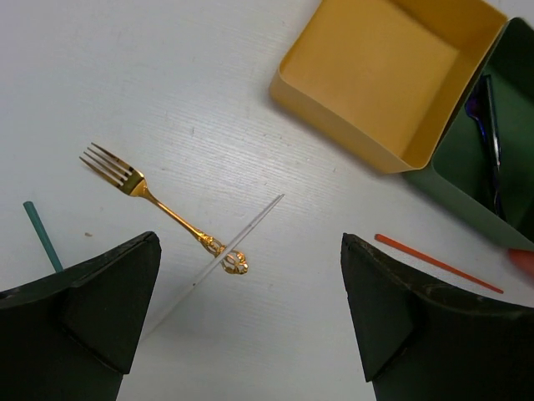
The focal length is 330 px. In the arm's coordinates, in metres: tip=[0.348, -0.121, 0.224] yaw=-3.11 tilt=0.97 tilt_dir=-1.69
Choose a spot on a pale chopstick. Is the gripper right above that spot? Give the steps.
Pale chopstick: at (225, 251)
Going straight down, the gripper lands at: (216, 232)
Error right in the picture ~ 0.009 m
Error up in the picture ~ -0.019 m
Picture right, in the arm's axes = (cos(yaw), sin(yaw)) = (cos(-3.11), sin(-3.11)) = (-1.000, -0.032)
Picture up, in the arm's axes = (-sin(yaw), cos(yaw)) = (0.032, -1.000)
Move = error right * picture right + error up * picture up = 0.009 * (-1.000, -0.032) + (-0.019) * (0.032, -1.000) = (-0.010, 0.019) m
Goal = tip + move = (0.348, -0.121) + (-0.010, 0.019) = (0.338, -0.102) m
Distance to move = sqrt((-0.010)**2 + 0.019**2) = 0.021 m
Lined up (within 0.02 m)? 0.021 >= 0.02, so no
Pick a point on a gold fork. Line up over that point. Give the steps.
Gold fork: at (163, 209)
Going straight down, the gripper lands at: (216, 232)
Error right in the picture ~ -0.056 m
Error up in the picture ~ 0.025 m
Picture right, in the arm's axes = (cos(yaw), sin(yaw)) = (cos(-3.11), sin(-3.11)) = (-1.000, -0.032)
Picture up, in the arm's axes = (-sin(yaw), cos(yaw)) = (0.032, -1.000)
Move = error right * picture right + error up * picture up = -0.056 * (-1.000, -0.032) + 0.025 * (0.032, -1.000) = (0.057, -0.023) m
Goal = tip + move = (0.348, -0.121) + (0.057, -0.023) = (0.405, -0.144) m
Distance to move = sqrt(0.057**2 + (-0.023)**2) = 0.061 m
Already lined up (within 0.02 m)? 0.061 >= 0.02, so no
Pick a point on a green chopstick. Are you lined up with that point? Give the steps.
Green chopstick: at (42, 236)
Going straight down, the gripper lands at: (216, 232)
Error right in the picture ~ -0.174 m
Error up in the picture ~ -0.003 m
Picture right, in the arm's axes = (cos(yaw), sin(yaw)) = (cos(-3.11), sin(-3.11)) = (-1.000, -0.032)
Picture up, in the arm's axes = (-sin(yaw), cos(yaw)) = (0.032, -1.000)
Move = error right * picture right + error up * picture up = -0.174 * (-1.000, -0.032) + (-0.003) * (0.032, -1.000) = (0.174, 0.009) m
Goal = tip + move = (0.348, -0.121) + (0.174, 0.009) = (0.522, -0.112) m
Distance to move = sqrt(0.174**2 + 0.009**2) = 0.174 m
Lined up (within 0.02 m)? 0.174 >= 0.02, so no
